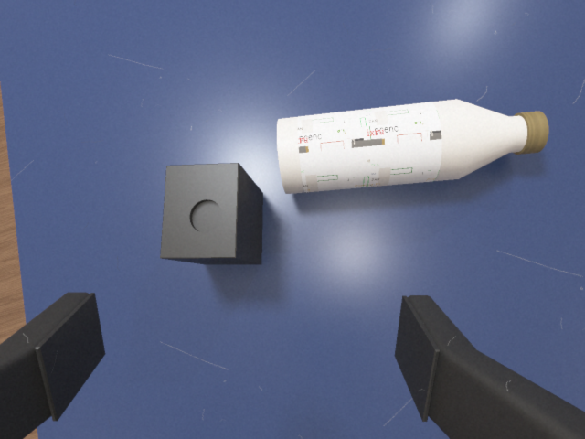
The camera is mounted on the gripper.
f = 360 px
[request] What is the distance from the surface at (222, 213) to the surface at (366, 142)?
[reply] about 0.11 m
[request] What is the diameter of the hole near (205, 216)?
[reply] about 0.02 m
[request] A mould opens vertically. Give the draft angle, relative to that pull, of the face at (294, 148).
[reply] about 80 degrees
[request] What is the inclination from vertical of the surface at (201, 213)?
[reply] about 90 degrees
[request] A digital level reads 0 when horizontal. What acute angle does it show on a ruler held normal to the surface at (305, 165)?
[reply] about 54 degrees
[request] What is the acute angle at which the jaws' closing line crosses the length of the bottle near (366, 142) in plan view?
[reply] about 4 degrees
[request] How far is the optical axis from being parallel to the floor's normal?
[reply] about 12 degrees
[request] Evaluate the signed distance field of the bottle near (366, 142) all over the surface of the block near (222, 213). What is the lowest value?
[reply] about 0.02 m
